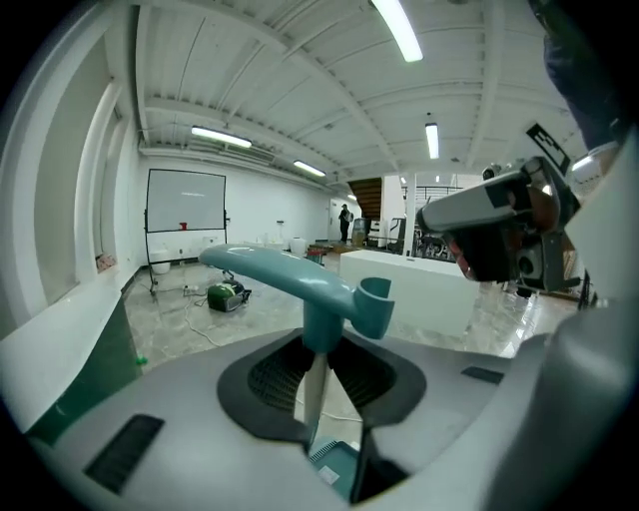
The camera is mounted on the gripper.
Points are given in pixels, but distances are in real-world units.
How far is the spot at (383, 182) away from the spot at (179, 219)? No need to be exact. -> around 5.4 m
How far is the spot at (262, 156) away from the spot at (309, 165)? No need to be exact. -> around 1.3 m
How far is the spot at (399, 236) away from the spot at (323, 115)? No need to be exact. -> around 3.9 m
